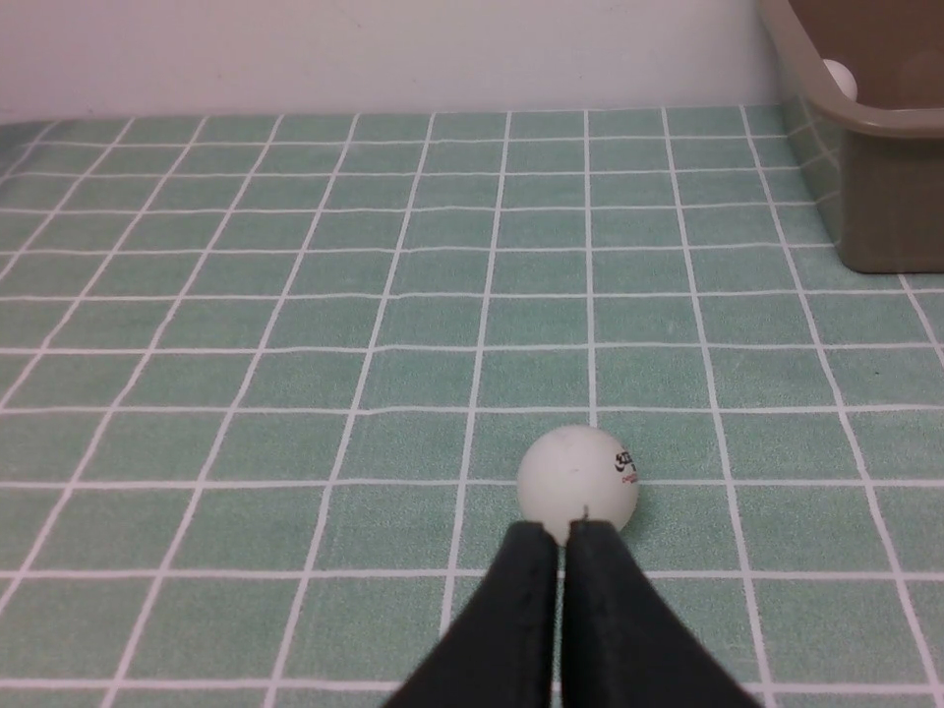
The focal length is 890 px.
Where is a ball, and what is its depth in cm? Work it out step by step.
Position in the image: (578, 470)
Endpoints: (518, 498), (634, 465)
Apparent span = sqrt((634 - 518)^2 + (498 - 465)^2) = 121 px
True span ≈ 3.8 cm
Depth = focal length * true span / apparent span = 890 * 3.8 / 121 = 28.0 cm
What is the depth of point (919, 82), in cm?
50.4
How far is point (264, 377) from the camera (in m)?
0.353
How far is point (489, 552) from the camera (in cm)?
28.3
